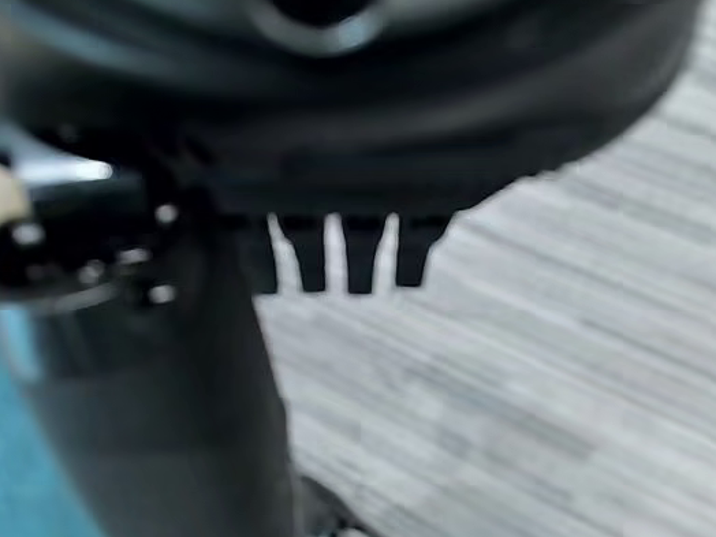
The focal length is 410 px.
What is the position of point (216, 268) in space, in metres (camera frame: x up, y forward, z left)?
(0.000, 0.068, 0.023)

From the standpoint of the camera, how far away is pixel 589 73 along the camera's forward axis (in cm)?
5.6

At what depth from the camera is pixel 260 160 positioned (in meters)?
0.06

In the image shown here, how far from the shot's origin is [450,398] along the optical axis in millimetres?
683

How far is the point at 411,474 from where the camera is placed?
0.67 m

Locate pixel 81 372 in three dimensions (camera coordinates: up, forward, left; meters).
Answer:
(-0.015, 0.060, 0.041)

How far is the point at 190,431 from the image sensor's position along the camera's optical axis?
0.07 m

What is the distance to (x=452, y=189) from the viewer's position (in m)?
0.07

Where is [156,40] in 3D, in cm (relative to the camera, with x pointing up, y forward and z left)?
(2.6, 4.9, 2.3)

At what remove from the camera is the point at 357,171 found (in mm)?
65

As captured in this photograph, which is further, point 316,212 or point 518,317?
point 518,317

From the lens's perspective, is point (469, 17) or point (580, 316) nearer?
point (469, 17)

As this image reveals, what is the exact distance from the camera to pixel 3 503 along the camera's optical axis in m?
0.30

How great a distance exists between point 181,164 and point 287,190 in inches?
0.64

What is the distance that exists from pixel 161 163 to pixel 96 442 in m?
0.05

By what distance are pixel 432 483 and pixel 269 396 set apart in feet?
2.23

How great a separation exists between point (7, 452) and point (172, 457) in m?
0.35

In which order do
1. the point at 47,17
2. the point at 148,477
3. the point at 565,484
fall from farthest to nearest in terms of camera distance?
the point at 565,484
the point at 148,477
the point at 47,17

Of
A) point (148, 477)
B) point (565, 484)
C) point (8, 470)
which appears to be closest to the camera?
point (148, 477)

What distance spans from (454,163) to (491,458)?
0.70m

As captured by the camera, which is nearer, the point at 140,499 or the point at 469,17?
the point at 469,17

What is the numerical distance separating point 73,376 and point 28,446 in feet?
1.18

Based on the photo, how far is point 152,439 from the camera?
0.221 ft
